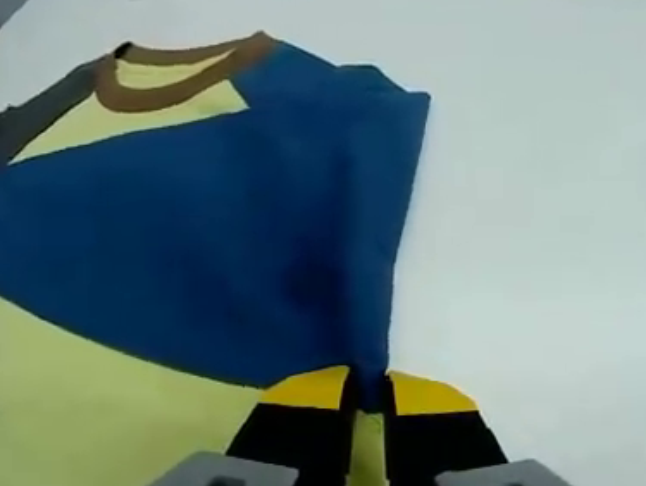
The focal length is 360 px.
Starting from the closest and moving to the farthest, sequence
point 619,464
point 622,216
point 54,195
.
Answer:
point 619,464, point 622,216, point 54,195

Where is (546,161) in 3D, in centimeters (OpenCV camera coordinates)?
(11.3, -4.0, 15.5)

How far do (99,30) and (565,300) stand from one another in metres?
0.430

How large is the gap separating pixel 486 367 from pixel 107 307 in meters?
0.160

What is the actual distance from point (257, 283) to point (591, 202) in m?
0.161

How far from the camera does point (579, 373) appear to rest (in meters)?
0.114

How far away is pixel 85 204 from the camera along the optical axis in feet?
0.528

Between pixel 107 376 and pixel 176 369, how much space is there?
0.039 metres

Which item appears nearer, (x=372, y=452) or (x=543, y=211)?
(x=372, y=452)

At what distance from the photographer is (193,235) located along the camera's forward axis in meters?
0.148

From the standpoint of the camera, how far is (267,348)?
130 millimetres

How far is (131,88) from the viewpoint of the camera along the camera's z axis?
0.207 meters

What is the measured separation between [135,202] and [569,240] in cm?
20.3

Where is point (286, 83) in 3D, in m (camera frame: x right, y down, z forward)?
(-0.021, -0.086, 0.183)

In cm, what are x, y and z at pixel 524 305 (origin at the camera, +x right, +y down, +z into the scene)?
(8.0, 2.7, 12.9)

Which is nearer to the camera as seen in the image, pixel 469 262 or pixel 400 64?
pixel 469 262

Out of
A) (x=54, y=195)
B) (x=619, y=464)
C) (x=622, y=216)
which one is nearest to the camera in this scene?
(x=619, y=464)

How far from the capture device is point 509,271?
136mm

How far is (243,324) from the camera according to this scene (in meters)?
0.134

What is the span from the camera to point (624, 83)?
0.574 feet

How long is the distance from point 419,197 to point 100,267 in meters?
0.151

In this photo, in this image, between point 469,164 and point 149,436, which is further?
point 469,164

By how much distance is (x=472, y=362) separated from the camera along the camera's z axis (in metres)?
0.124
